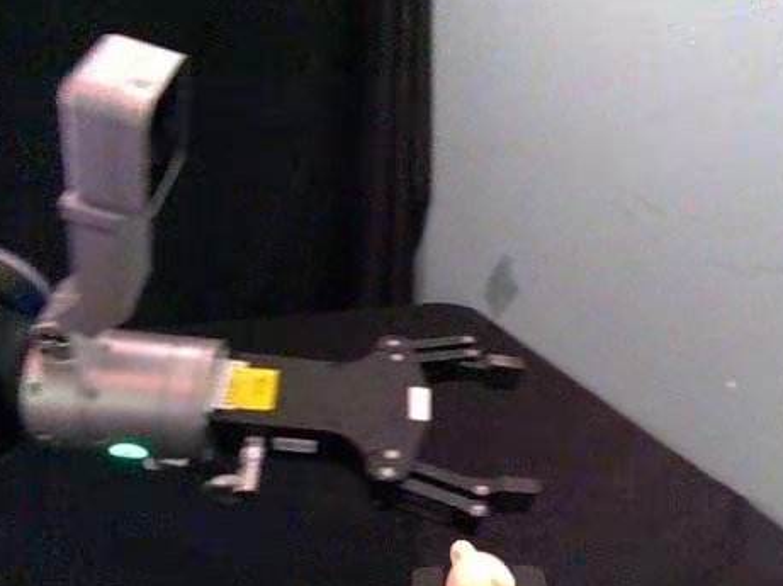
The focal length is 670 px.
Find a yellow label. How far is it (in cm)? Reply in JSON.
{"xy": [252, 384], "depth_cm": 30.4}
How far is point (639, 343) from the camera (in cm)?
58.5
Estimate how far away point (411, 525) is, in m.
0.443
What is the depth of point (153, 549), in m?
0.400
